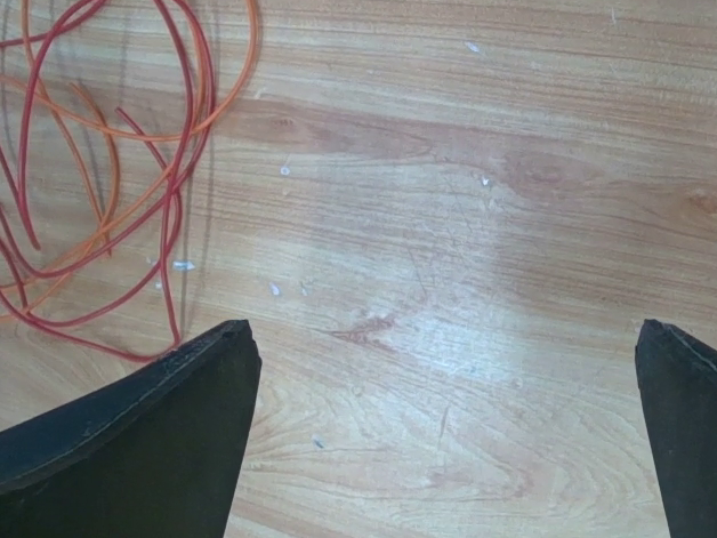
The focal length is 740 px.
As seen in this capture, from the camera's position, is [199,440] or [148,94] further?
[148,94]

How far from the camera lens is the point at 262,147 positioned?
9.95 inches

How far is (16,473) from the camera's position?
79 mm

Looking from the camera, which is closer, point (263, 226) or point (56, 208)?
point (263, 226)

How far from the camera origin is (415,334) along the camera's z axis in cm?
23.7

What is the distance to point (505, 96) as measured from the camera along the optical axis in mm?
215

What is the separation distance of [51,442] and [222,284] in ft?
0.58

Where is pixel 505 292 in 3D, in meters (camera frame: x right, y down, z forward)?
(0.045, 0.007, 0.223)

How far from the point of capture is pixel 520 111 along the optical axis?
0.21 meters

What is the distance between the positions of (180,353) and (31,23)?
213 millimetres

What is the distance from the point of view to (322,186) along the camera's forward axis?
0.803ft

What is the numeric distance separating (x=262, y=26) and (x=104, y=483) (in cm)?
18.9

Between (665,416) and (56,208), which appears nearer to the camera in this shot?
(665,416)

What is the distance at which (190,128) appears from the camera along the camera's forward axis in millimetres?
264

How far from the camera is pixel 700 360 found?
0.11 m

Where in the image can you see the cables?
(51, 141)

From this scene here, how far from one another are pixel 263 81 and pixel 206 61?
0.077ft

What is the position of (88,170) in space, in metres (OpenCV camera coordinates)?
(-0.099, -0.037, 0.286)
